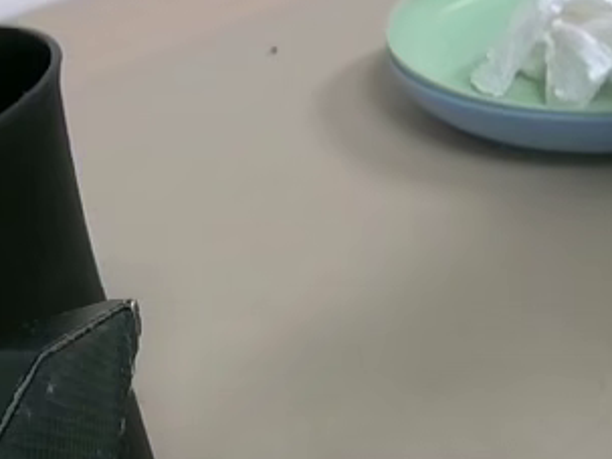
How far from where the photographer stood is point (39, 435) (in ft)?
0.23

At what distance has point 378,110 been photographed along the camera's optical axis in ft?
1.19

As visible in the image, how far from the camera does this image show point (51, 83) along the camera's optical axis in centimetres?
12.7

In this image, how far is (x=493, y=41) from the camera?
0.39 m

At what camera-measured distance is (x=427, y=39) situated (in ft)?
1.24

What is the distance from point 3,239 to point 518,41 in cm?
27.2

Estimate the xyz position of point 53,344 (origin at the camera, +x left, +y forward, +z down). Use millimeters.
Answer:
(25, 79, 11)

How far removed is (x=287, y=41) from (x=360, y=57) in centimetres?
5.6

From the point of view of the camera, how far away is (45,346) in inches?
3.08

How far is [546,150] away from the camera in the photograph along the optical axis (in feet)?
1.01

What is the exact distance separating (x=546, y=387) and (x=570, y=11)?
190 millimetres

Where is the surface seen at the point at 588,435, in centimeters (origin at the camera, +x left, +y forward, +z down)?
(-7.0, 19.1, 5.1)

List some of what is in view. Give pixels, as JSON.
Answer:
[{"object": "blue plate", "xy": [582, 128]}]

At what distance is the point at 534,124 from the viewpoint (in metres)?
0.28
